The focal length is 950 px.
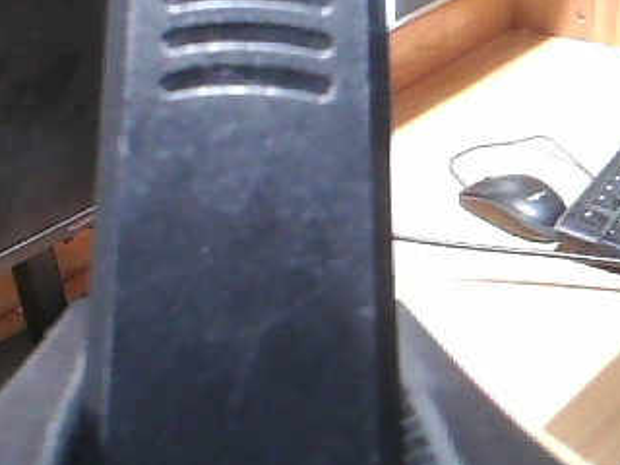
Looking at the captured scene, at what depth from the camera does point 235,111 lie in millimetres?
100

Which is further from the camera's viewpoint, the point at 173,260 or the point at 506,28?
the point at 506,28

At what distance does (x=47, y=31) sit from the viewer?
0.592 meters

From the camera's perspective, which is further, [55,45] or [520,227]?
[520,227]

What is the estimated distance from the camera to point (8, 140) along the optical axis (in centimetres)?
59.7

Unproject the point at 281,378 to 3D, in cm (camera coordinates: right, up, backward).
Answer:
(-0.3, -1.4, -9.5)

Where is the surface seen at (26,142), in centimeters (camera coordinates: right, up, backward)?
(-18.3, 5.7, -60.7)

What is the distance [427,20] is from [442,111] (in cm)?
14.3

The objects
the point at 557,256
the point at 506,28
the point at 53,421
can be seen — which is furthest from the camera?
the point at 506,28

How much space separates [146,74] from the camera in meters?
0.100

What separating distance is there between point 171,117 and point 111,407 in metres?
0.030

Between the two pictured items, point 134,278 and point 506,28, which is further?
point 506,28

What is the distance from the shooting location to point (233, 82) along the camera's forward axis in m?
0.101

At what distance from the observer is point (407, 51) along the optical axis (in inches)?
46.12

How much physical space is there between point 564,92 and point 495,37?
0.649 ft

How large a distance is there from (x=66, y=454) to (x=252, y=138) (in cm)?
3.6

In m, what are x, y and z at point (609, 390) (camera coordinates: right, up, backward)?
(0.205, -0.107, -0.701)

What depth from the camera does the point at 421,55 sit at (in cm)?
119.0

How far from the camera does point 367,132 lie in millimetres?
102

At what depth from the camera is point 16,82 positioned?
1.931 feet

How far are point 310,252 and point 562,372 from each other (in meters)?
0.652

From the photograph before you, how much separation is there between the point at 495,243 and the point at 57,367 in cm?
79.3

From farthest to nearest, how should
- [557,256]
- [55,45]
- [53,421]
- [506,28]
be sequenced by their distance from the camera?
[506,28]
[557,256]
[55,45]
[53,421]
